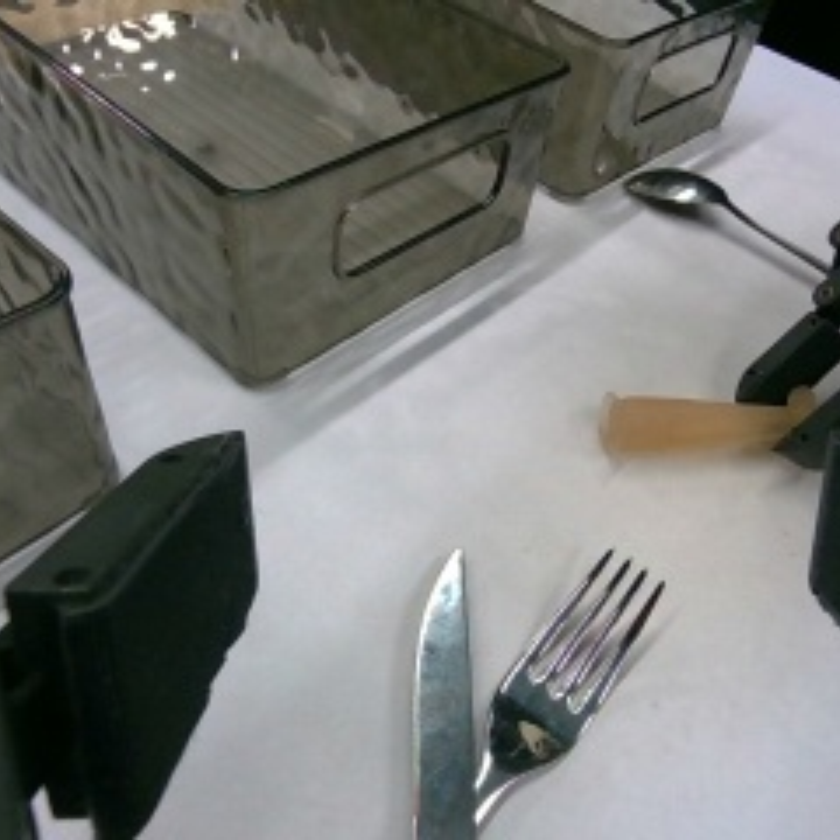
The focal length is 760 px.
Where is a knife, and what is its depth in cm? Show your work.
Location: (442, 663)
Edges: (414, 694), (470, 694)
Size in pixels = 470 - 414 = 56 px
Physical size ≈ 1.4 cm
Distance from the camera = focal length · physical size / size in pixels = 760 · 1.4 / 56 = 19.0 cm
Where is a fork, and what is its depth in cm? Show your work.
Location: (561, 680)
Edges: (517, 666), (591, 719)
Size in pixels = √((591 - 517)² + (719 - 666)²) = 91 px
Physical size ≈ 2.3 cm
Distance from the camera = focal length · physical size / size in pixels = 760 · 2.3 / 91 = 19.2 cm
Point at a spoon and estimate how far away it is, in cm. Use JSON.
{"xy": [670, 187], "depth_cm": 37.0}
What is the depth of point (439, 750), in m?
0.18
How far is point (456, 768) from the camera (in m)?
0.18
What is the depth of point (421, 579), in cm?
21.9
